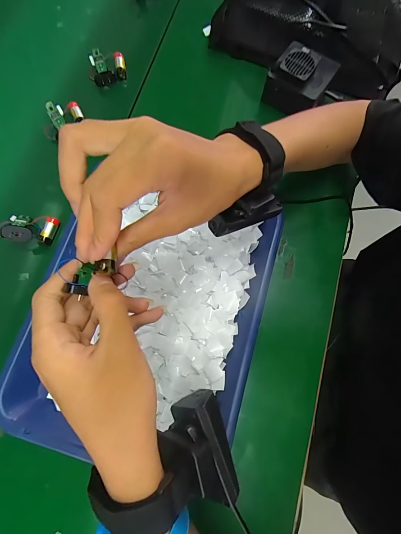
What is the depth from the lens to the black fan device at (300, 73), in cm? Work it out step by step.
Opposite edges: (315, 51), (280, 111)
True size across the view ≈ 9.9 cm
Size in pixels = sqrt((315 - 280)^2 + (111 - 51)^2) = 69 px
Focal length ≈ 270 px
Distance from the camera = focal length * true size / size in pixels = 270 * 9.9 / 69 = 38.7 cm
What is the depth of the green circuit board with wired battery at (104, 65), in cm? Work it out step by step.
Opposite edges: (98, 48), (98, 87)
True size across the view ≈ 6.0 cm
Size in pixels = 87 - 48 = 39 px
Distance from the camera = focal length * true size / size in pixels = 270 * 6.0 / 39 = 41.5 cm
